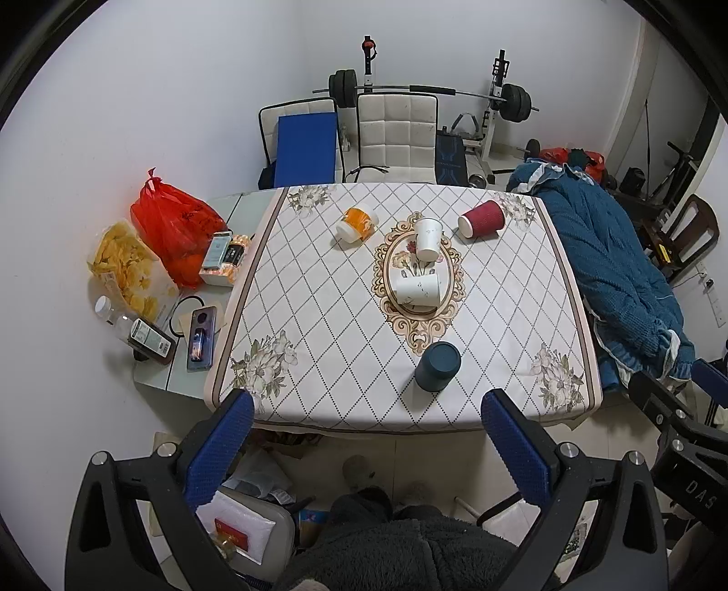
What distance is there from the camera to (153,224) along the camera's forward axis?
53.0cm

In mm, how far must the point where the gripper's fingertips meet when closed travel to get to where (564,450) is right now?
93

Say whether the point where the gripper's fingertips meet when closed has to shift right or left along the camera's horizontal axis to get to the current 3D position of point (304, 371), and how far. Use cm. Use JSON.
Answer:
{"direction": "left", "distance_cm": 12.4}

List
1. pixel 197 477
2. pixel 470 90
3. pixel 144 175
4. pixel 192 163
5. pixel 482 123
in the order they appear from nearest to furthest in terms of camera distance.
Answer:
pixel 197 477 < pixel 144 175 < pixel 192 163 < pixel 470 90 < pixel 482 123

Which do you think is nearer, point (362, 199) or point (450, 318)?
point (450, 318)

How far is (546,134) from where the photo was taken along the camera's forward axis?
6.152ft

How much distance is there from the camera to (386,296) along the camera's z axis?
0.618 meters

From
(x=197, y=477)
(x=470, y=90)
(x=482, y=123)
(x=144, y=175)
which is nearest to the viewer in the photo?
(x=197, y=477)

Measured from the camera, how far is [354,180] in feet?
4.388

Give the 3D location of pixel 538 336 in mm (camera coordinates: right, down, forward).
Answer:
(390, 63, 546)

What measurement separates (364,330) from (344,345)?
53 millimetres

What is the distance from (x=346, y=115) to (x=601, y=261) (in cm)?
209.2

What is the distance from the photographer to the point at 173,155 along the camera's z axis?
0.624 m

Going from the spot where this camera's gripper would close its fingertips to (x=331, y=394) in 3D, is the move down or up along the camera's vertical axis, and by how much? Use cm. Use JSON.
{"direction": "down", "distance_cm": 13.0}

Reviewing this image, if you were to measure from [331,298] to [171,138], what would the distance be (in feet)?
2.408

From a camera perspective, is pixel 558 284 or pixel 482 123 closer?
pixel 558 284

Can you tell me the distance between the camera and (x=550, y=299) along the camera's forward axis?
59.0cm

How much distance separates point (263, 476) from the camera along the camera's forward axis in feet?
3.038

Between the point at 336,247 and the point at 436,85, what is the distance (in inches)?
81.01

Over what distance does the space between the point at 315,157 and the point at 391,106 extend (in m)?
0.458

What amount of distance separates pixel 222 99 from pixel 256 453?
57.06 inches

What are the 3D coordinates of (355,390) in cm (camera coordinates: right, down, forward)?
(-2.1, 15.7, 51.9)

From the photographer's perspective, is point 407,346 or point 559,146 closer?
point 407,346

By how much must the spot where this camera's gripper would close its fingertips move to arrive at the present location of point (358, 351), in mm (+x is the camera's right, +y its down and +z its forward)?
(-14, 51, 427)

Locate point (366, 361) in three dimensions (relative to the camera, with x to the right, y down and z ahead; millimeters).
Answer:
(1, 104, 547)

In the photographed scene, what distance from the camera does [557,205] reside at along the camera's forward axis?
1.337 meters

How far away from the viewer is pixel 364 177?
132.2cm
